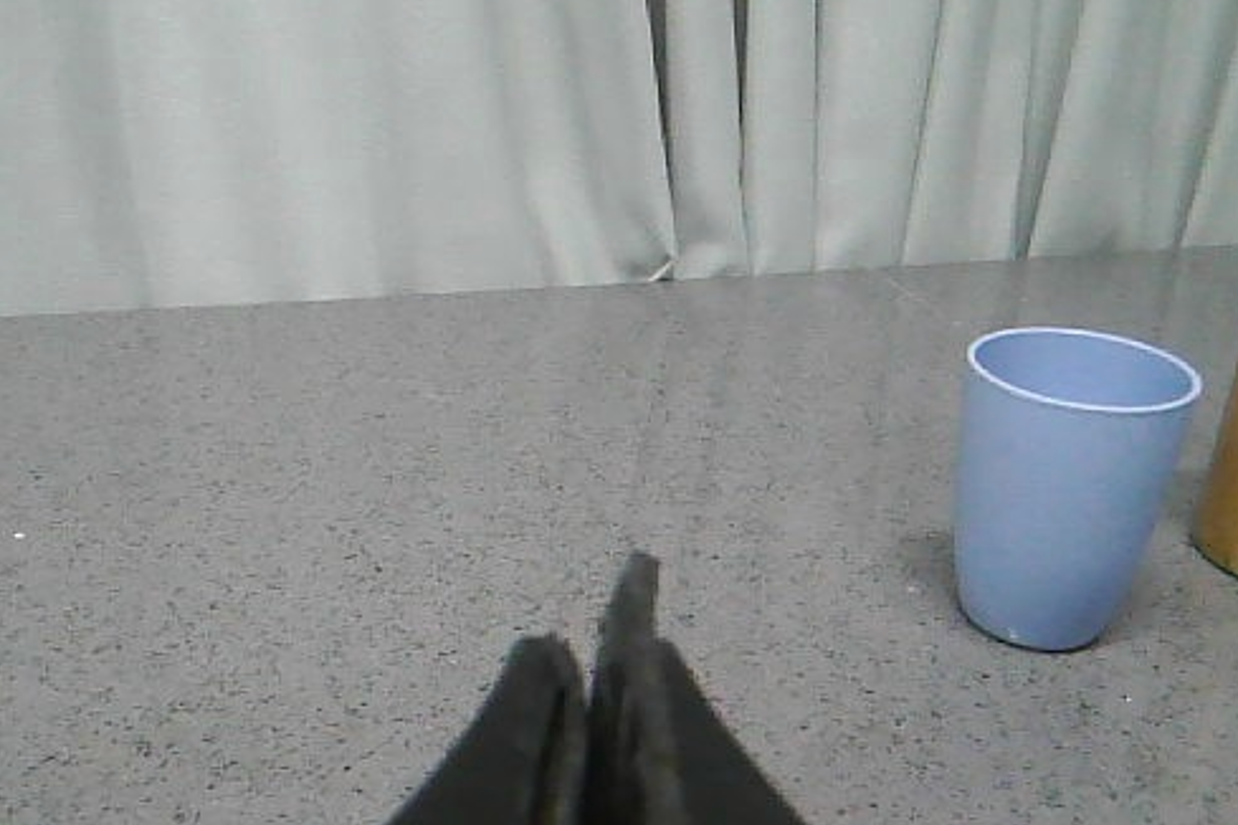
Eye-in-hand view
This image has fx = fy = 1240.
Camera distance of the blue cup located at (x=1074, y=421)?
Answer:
about 41.1 cm
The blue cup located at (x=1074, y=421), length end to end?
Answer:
about 11.9 cm
